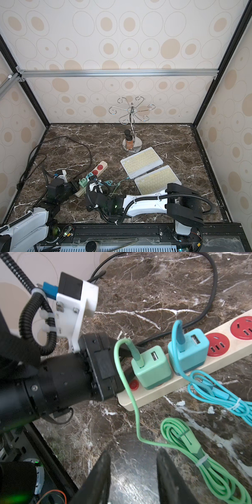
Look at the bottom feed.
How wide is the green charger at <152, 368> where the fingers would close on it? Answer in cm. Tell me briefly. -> The green charger at <152, 368> measures 4.0 centimetres across.
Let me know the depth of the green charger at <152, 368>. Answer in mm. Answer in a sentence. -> The z-distance from the camera to the green charger at <152, 368> is 167 millimetres.
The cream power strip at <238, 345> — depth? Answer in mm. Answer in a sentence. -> The cream power strip at <238, 345> sits 185 millimetres from the camera.
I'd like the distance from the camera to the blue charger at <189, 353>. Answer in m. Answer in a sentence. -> The blue charger at <189, 353> lies at roughly 0.156 metres from the camera.
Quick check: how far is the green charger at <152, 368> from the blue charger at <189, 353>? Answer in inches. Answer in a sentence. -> As the crow flies, the green charger at <152, 368> to the blue charger at <189, 353> is 1.7 inches.
